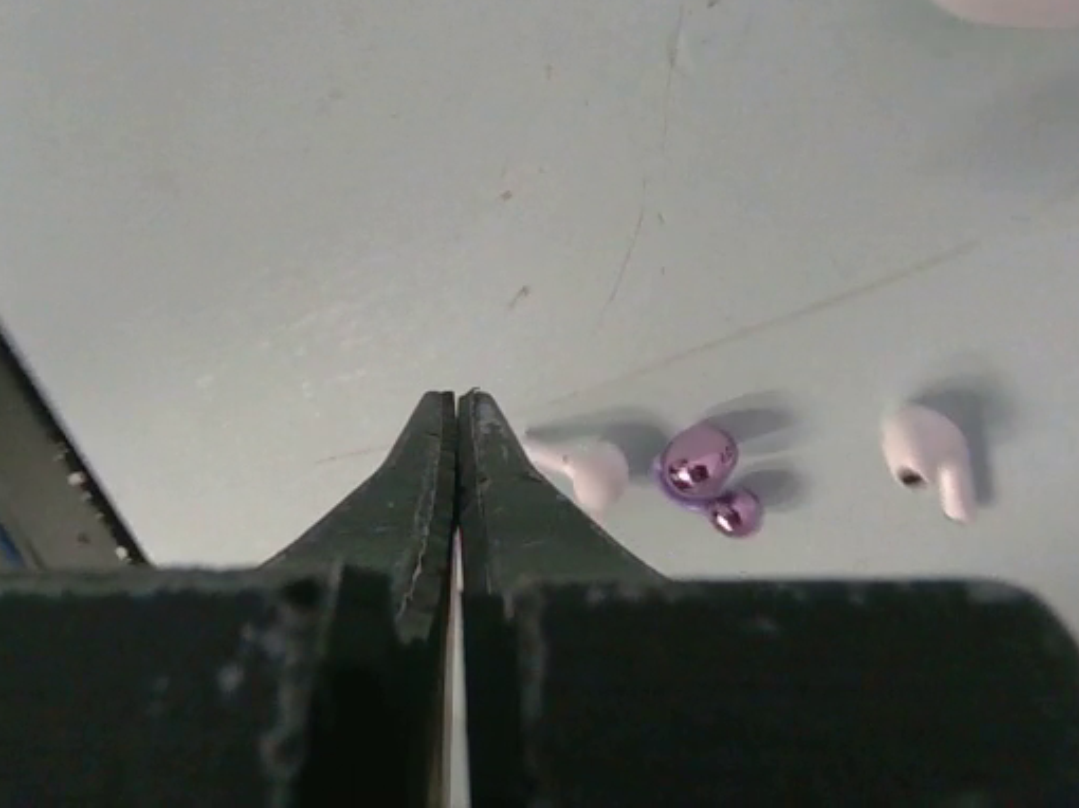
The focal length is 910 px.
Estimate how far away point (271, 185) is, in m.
0.242
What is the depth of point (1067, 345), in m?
0.184
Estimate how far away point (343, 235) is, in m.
0.240
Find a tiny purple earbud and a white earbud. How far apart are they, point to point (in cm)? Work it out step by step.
Tiny purple earbud: at (695, 468), depth ≈ 22.6 cm
White earbud: at (925, 438), depth ≈ 19.6 cm
Difference in the image plane ≈ 4.4 cm
Depth difference = 22.6 - 19.6 = 3.0 cm
Straight-line distance = sqrt(difference in the image plane^2 + depth difference^2) = sqrt(4.4^2 + 3.0^2) = 5.3 cm
